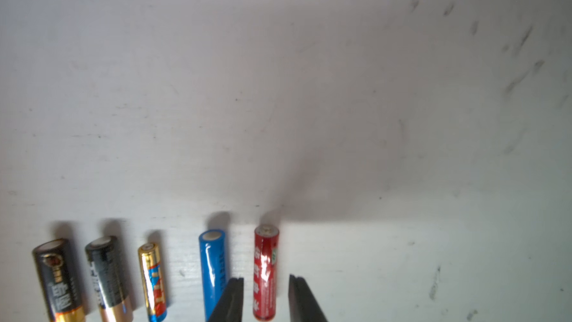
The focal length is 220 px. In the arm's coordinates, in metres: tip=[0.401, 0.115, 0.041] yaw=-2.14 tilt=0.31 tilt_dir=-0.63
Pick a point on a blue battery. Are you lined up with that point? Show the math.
Blue battery: pixel (212, 264)
Spot straight below the gripper: (263, 266)
Offset right in the picture ≈ -0.025 m
Offset up in the picture ≈ 0.002 m
Picture right, in the arm's axes = (cos(yaw), sin(yaw)) = (cos(-2.14), sin(-2.14)) = (-0.539, -0.842)
Picture up, in the arm's axes = (-sin(yaw), cos(yaw)) = (0.842, -0.539)
Move = offset right · picture right + offset up · picture up = -0.025 · (-0.539, -0.842) + 0.002 · (0.842, -0.539) = (0.015, 0.020) m
New position = tip + move = (0.401, 0.115) + (0.015, 0.020) = (0.416, 0.135) m
Distance to move = √(0.015² + 0.020²) = 0.025 m
Lined up (within 0.02 m)? 0.025 ≥ 0.02, so no
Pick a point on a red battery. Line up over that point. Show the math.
Red battery: pixel (266, 258)
Spot straight below the gripper: (263, 266)
Offset right in the picture ≈ 0.002 m
Offset up in the picture ≈ 0.005 m
Picture right, in the arm's axes = (cos(yaw), sin(yaw)) = (cos(-2.14), sin(-2.14)) = (-0.539, -0.842)
Picture up, in the arm's axes = (-sin(yaw), cos(yaw)) = (0.842, -0.539)
Move = offset right · picture right + offset up · picture up = 0.002 · (-0.539, -0.842) + 0.005 · (0.842, -0.539) = (0.003, -0.004) m
New position = tip + move = (0.401, 0.115) + (0.003, -0.004) = (0.404, 0.111) m
Distance to move = √(0.003² + (-0.004)²) = 0.005 m
Lined up already (within 0.02 m)? 0.005 < 0.02, so yes
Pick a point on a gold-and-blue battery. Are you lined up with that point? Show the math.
Gold-and-blue battery: pixel (154, 284)
Spot straight below the gripper: (263, 266)
Offset right in the picture ≈ -0.058 m
Offset up in the picture ≈ -0.012 m
Picture right, in the arm's axes = (cos(yaw), sin(yaw)) = (cos(-2.14), sin(-2.14)) = (-0.539, -0.842)
Picture up, in the arm's axes = (-sin(yaw), cos(yaw)) = (0.842, -0.539)
Move = offset right · picture right + offset up · picture up = -0.058 · (-0.539, -0.842) + (-0.012) · (0.842, -0.539) = (0.021, 0.055) m
New position = tip + move = (0.401, 0.115) + (0.021, 0.055) = (0.422, 0.170) m
Distance to move = √(0.021² + 0.055²) = 0.059 m
Lined up (within 0.02 m)? 0.059 ≥ 0.02, so no
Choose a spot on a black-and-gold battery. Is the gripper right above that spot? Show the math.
Black-and-gold battery: pixel (58, 288)
Spot straight below the gripper: (263, 266)
Offset right in the picture ≈ -0.105 m
Offset up in the picture ≈ -0.011 m
Picture right, in the arm's axes = (cos(yaw), sin(yaw)) = (cos(-2.14), sin(-2.14)) = (-0.539, -0.842)
Picture up, in the arm's axes = (-sin(yaw), cos(yaw)) = (0.842, -0.539)
Move = offset right · picture right + offset up · picture up = -0.105 · (-0.539, -0.842) + (-0.011) · (0.842, -0.539) = (0.047, 0.094) m
New position = tip + move = (0.401, 0.115) + (0.047, 0.094) = (0.448, 0.209) m
Distance to move = √(0.047² + 0.094²) = 0.105 m
Lined up (within 0.02 m)? 0.105 ≥ 0.02, so no
